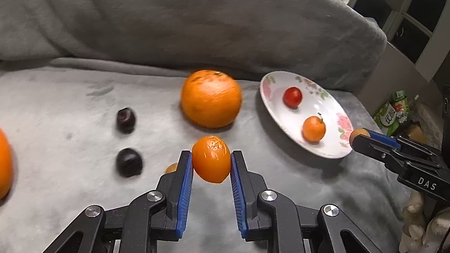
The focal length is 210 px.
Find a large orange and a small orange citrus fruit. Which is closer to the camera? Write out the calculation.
Large orange: at (211, 96), depth: about 21.5 cm
Small orange citrus fruit: at (211, 155), depth: about 11.3 cm
Comparison: 11.3 < 21.5
Answer: small orange citrus fruit
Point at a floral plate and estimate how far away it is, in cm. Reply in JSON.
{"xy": [316, 101], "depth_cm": 33.8}
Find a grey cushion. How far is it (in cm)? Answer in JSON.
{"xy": [55, 111], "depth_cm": 18.7}
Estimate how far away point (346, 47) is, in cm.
35.1
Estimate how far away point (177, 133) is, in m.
0.226
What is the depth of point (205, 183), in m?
0.190
